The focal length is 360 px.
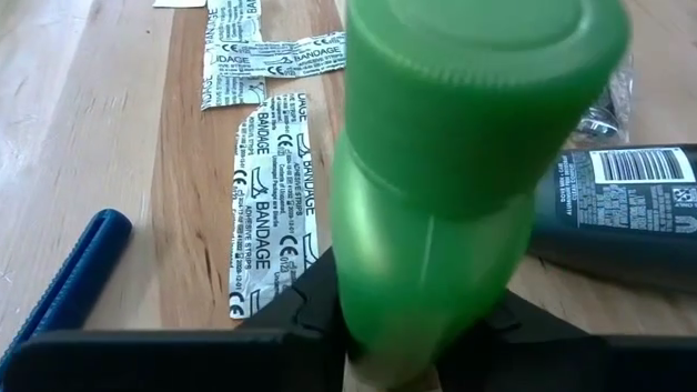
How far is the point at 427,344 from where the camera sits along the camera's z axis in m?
0.065

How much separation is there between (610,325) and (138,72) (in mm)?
216

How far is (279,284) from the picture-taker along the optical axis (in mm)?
114

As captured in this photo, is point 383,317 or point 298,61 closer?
point 383,317

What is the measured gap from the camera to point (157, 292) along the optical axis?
4.47 inches

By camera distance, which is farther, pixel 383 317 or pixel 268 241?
pixel 268 241

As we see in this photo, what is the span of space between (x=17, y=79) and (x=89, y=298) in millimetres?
125

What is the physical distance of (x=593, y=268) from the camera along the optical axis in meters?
0.111

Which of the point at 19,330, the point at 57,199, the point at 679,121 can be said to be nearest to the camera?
the point at 19,330

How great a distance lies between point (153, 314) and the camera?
4.33 inches

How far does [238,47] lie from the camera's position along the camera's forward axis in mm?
178

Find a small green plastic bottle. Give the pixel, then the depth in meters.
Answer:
(461,164), 0.041 meters

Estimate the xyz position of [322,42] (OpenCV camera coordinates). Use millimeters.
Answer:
(-13, -78, 184)

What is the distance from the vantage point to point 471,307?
0.055 meters

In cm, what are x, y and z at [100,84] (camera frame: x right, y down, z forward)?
(-11.3, -5.1, 16.4)

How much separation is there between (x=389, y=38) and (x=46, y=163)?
0.522 ft

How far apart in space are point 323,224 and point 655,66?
0.195m

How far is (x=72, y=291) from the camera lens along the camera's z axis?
10.5cm
